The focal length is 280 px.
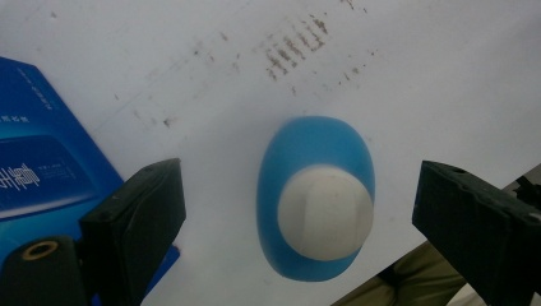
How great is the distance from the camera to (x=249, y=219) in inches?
11.38

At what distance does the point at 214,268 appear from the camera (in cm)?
29.6

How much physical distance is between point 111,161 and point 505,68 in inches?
15.91

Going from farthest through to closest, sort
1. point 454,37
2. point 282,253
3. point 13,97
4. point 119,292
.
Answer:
point 454,37 → point 13,97 → point 282,253 → point 119,292

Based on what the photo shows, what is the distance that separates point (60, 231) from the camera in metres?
0.191

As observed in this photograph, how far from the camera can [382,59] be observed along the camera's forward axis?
0.269 metres

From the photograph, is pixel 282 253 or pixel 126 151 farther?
pixel 126 151

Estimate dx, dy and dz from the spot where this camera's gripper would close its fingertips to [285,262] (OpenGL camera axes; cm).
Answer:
(-0.4, -3.8, -0.2)

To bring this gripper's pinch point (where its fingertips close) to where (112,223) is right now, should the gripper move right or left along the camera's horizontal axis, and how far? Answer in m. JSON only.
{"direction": "left", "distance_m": 0.045}

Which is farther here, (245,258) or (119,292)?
(245,258)

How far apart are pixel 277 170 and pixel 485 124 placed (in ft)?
0.871

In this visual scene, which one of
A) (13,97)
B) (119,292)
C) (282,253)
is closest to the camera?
(119,292)

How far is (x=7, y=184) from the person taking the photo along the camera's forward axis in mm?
179

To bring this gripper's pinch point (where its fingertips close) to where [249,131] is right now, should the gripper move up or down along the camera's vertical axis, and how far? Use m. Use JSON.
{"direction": "up", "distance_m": 0.029}

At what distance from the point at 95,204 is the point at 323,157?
0.707ft

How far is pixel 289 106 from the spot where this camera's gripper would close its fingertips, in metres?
0.172

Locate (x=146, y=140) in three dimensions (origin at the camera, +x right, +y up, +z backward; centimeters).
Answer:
(-12.8, 1.3, -28.4)

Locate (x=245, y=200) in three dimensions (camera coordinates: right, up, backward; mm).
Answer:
(-26, -49, -287)

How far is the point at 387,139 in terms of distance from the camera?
0.907 ft

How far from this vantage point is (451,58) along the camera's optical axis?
26.6 cm

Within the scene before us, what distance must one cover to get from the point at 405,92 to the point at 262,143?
0.491ft

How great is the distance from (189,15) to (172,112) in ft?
0.317

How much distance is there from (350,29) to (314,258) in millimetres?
240

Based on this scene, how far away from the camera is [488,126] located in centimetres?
27.2

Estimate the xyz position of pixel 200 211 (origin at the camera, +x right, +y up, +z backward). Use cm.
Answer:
(-7.3, -6.0, -29.0)

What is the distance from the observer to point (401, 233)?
0.286 m
